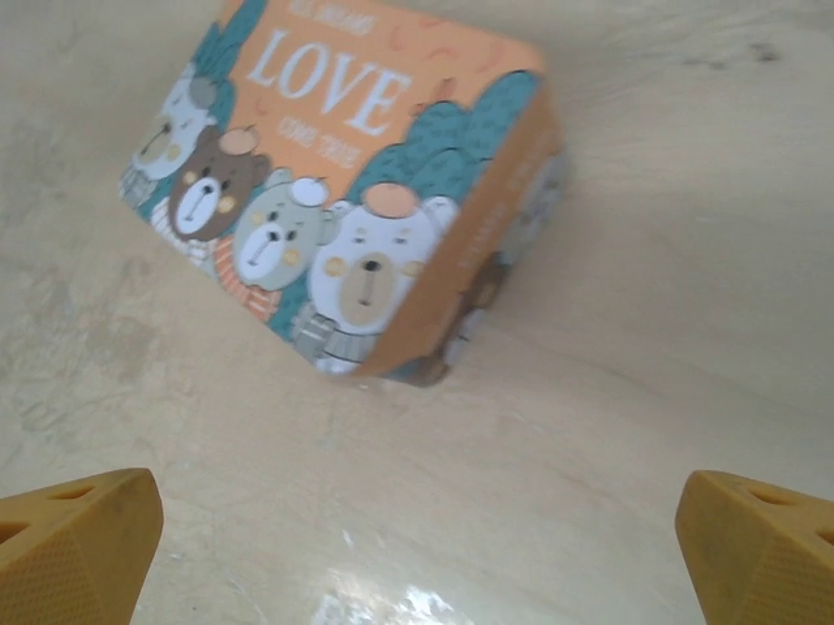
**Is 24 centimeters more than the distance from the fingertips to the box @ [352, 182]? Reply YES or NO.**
YES.

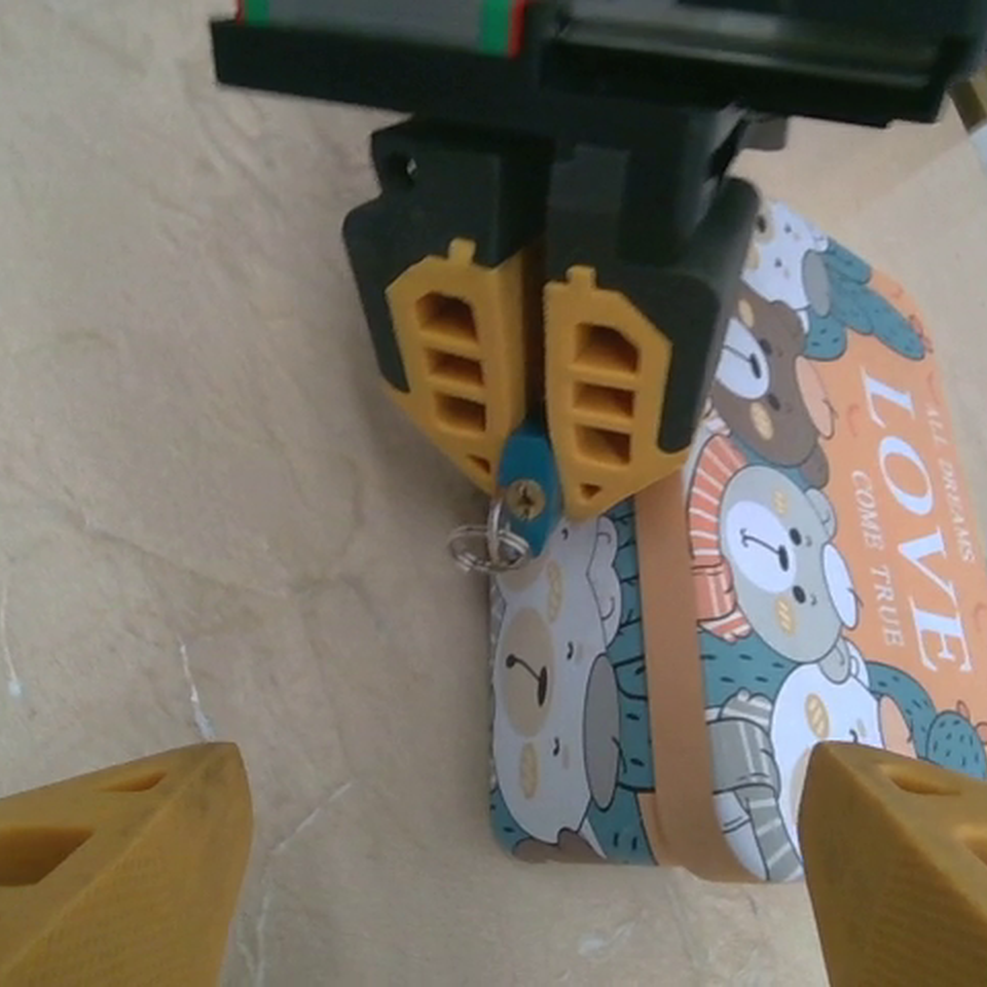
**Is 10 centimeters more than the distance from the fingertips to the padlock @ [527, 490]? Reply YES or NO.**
YES.

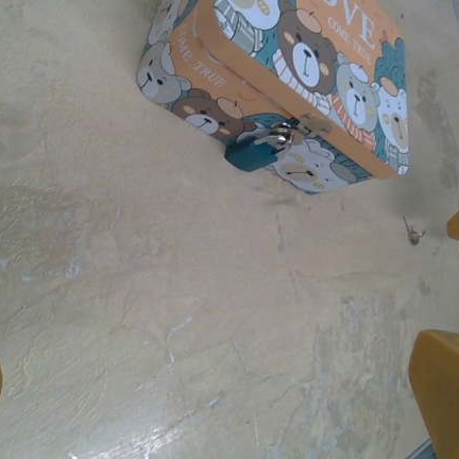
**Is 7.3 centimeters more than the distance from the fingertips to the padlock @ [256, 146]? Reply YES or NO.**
NO.

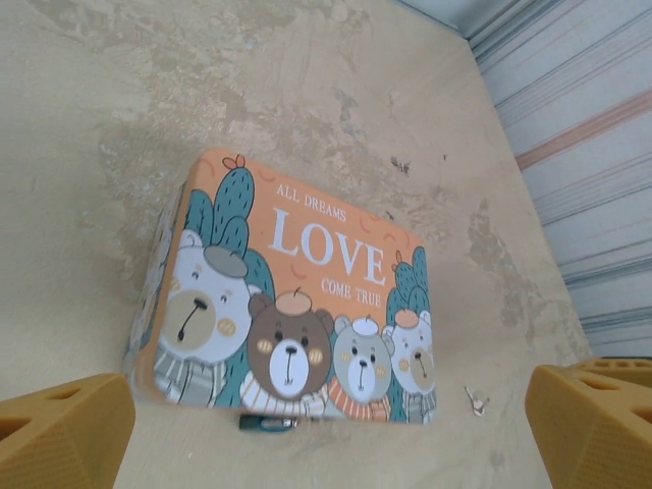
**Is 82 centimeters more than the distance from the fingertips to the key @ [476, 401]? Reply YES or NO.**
YES.

